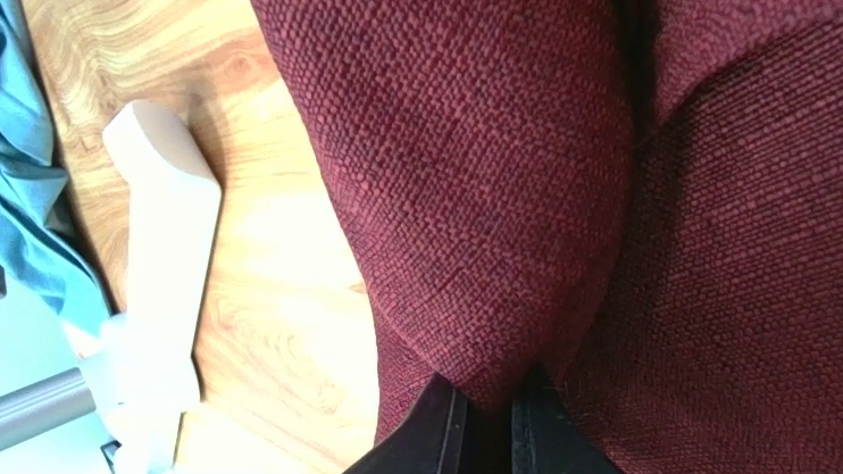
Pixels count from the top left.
the cloth at (773,152) distance from fingertips (millimetres):
75
